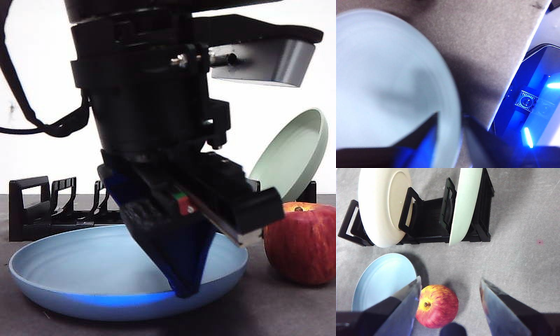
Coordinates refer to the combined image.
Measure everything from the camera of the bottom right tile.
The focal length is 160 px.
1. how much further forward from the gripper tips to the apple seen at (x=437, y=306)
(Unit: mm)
82 millimetres
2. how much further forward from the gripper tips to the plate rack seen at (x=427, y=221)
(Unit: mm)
281 millimetres
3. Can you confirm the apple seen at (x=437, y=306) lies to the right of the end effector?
No
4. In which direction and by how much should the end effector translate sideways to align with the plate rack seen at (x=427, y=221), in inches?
Left: 2.3 inches
